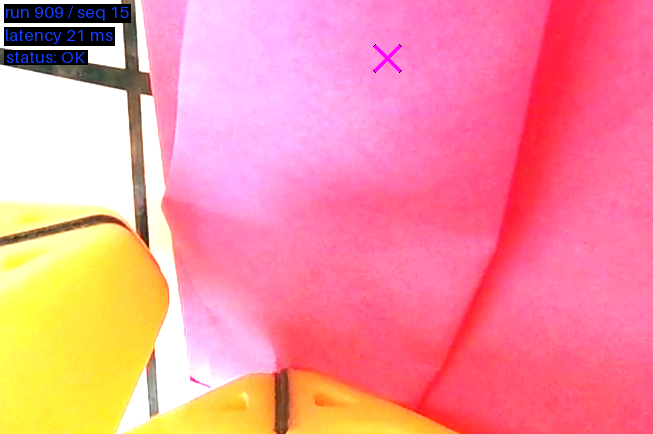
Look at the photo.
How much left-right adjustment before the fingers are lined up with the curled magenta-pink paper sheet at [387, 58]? Right: 1.1 centimetres.
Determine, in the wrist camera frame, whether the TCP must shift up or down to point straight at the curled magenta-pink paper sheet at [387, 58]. Up.
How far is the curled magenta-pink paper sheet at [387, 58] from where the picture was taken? 6.4 centimetres.
